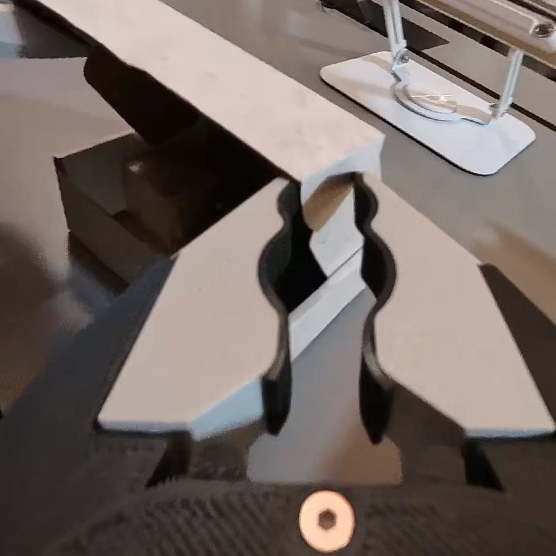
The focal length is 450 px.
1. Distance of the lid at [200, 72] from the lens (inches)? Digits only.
6.0
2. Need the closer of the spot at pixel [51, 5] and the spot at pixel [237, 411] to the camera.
spot at pixel [237, 411]
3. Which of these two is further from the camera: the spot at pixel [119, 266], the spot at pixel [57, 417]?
spot at pixel [119, 266]
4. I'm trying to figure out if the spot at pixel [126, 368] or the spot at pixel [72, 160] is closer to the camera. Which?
spot at pixel [126, 368]
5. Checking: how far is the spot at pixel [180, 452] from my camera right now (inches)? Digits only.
2.7
